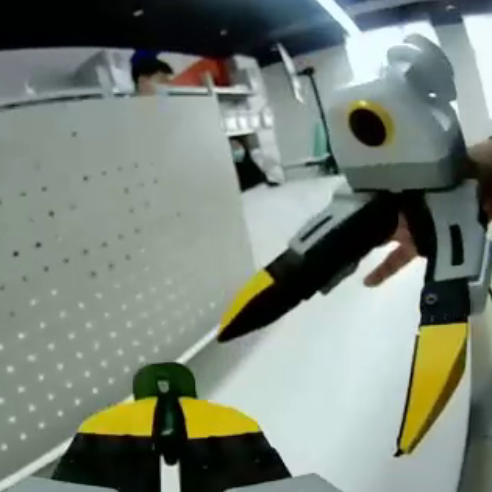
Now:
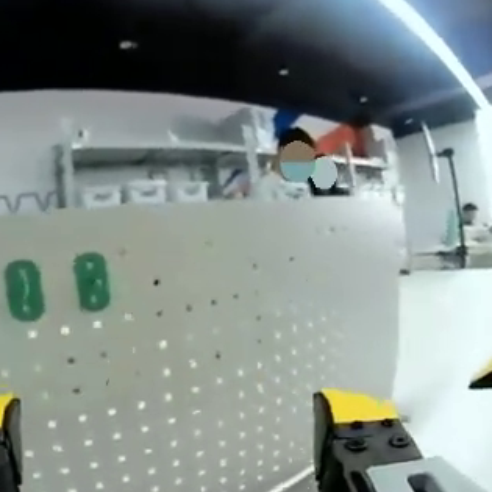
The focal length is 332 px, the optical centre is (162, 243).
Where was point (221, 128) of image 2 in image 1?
[77, 75]
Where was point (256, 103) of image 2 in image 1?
[114, 47]
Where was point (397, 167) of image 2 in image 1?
[263, 93]
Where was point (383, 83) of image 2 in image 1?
[244, 15]
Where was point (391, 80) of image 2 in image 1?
[251, 11]
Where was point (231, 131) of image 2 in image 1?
[88, 76]
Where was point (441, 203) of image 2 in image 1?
[306, 119]
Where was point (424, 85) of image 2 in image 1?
[287, 13]
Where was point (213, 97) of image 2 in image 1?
[68, 46]
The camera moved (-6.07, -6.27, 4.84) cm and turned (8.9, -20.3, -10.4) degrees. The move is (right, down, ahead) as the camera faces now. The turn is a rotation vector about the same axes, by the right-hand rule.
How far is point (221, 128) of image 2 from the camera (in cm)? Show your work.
Same point in image 1: (77, 75)
Lens distortion: too large to triangulate
Depth by eye ≈ 313.5 cm
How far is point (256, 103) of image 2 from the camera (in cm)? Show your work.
Same point in image 1: (114, 47)
Lens distortion: too large to triangulate
Depth by eye ≈ 337.8 cm
